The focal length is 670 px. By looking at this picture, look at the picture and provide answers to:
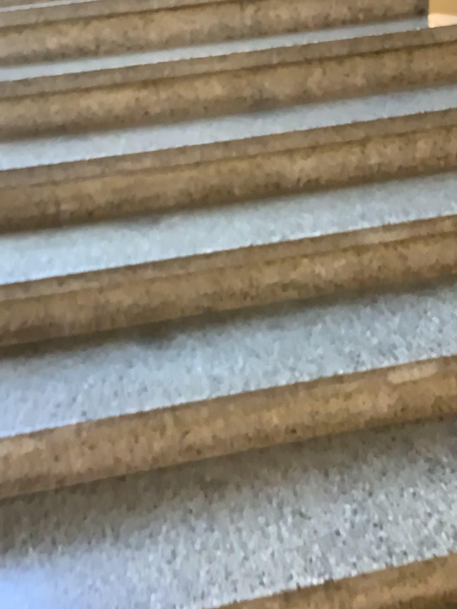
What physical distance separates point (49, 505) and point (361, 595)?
59cm

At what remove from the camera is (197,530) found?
118 cm

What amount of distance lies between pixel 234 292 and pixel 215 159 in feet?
1.20

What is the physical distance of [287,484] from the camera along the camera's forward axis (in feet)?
4.12

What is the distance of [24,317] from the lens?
1.49 m

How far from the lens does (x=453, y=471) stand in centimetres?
123

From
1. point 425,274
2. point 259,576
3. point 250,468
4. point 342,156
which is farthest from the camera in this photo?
point 342,156

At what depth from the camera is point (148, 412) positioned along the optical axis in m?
1.27

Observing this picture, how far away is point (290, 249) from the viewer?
1486 millimetres

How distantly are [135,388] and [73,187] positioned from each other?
627 mm

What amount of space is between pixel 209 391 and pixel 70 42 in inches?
52.9

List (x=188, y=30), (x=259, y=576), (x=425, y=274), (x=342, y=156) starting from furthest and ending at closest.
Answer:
1. (x=188, y=30)
2. (x=342, y=156)
3. (x=425, y=274)
4. (x=259, y=576)

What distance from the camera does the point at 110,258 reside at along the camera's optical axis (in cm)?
147

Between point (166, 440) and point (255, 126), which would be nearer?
point (166, 440)

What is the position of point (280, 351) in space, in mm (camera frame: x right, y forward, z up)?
(105, 1346, -94)

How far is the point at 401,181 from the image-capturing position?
170 centimetres

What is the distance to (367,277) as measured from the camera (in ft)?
5.08

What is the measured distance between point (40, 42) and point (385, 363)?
1.52 metres

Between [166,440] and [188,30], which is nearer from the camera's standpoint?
[166,440]

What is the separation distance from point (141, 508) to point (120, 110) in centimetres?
114

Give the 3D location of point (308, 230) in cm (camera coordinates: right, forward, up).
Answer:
(18, 149, 17)

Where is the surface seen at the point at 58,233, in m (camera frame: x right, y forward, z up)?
(-0.42, 1.67, 0.18)
